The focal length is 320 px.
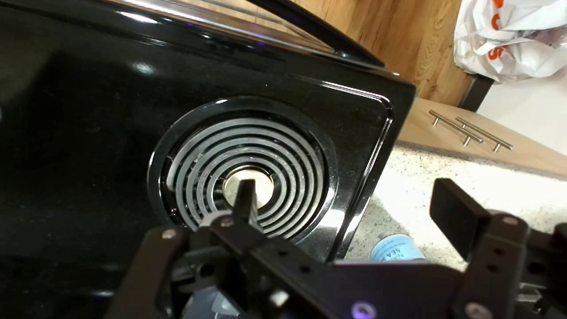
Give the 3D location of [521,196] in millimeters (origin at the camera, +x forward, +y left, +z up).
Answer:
(585, -425, -66)

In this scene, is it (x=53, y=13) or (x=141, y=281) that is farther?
(x=53, y=13)

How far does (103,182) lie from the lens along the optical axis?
1.244 ft

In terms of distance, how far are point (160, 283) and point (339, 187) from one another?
369 millimetres

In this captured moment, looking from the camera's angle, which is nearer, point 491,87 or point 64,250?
point 64,250

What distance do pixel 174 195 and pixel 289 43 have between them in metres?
0.226

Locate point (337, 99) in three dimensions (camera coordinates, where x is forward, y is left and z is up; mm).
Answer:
(378, -60, 71)

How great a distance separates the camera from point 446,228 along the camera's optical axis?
14.6cm

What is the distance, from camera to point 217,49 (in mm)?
330

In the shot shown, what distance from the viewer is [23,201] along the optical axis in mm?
374

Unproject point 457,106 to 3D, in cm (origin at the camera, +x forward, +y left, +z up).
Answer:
(143.3, -76.0, 23.6)

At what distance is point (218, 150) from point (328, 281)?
0.313m

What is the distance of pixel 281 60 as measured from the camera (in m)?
0.346

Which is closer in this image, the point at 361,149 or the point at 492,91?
the point at 361,149

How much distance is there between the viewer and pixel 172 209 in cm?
41.0

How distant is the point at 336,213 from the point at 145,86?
293 millimetres

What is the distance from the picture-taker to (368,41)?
1.260 meters

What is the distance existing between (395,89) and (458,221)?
270 millimetres

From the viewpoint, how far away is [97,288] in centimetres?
45.0

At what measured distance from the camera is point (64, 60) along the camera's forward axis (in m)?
0.314

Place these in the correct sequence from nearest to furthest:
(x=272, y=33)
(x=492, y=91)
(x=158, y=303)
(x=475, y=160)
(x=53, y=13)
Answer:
1. (x=158, y=303)
2. (x=53, y=13)
3. (x=272, y=33)
4. (x=475, y=160)
5. (x=492, y=91)

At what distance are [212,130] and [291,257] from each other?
29.3cm

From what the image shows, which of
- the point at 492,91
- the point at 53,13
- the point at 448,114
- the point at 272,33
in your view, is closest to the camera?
the point at 53,13
